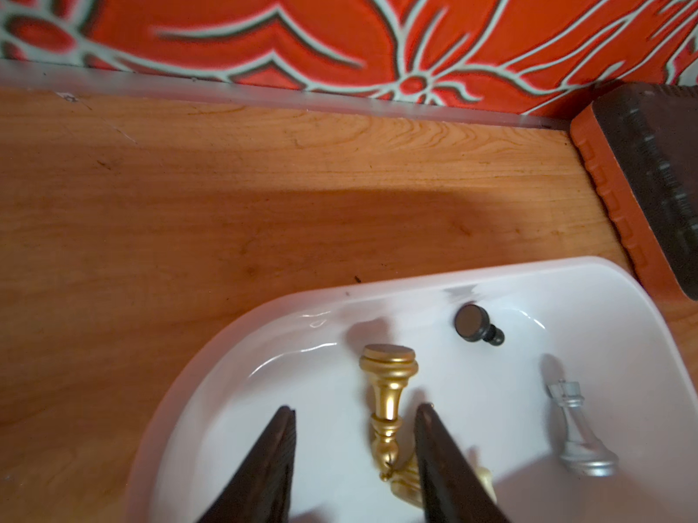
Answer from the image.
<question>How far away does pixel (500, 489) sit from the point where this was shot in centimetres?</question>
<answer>~16.7 cm</answer>
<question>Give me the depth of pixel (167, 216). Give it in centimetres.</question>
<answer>~14.8 cm</answer>
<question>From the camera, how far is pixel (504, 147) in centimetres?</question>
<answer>~25.9 cm</answer>
